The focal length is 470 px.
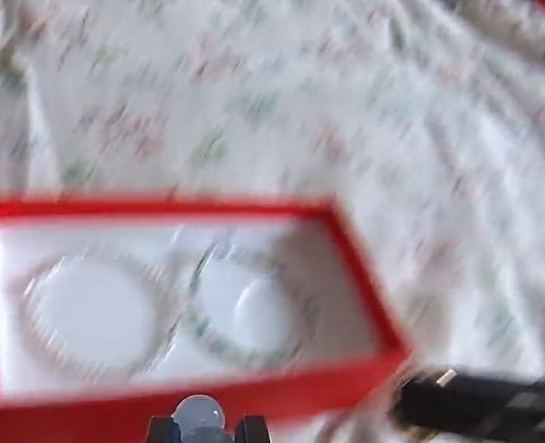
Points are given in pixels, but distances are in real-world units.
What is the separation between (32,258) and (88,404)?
0.07m

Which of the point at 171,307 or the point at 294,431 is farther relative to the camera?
the point at 294,431

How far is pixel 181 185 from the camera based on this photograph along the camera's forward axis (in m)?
0.32

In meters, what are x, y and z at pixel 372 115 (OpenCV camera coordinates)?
(0.081, -0.086, 0.440)

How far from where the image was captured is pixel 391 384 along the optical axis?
284 mm

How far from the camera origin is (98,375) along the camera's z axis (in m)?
0.19

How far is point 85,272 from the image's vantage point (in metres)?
0.22

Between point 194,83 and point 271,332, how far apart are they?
20.9 centimetres

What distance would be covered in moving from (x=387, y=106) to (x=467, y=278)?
0.545 feet

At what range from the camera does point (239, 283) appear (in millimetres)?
248

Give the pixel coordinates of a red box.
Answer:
[135,427]

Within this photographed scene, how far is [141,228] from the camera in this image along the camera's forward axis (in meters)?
0.24

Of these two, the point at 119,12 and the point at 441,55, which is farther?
the point at 441,55

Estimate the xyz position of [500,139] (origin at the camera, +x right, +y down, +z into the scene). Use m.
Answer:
(0.220, -0.081, 0.498)

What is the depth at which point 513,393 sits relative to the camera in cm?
15.4

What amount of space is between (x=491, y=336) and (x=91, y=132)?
0.923ft

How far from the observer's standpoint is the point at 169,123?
1.138ft

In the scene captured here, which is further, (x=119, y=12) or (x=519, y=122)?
(x=519, y=122)
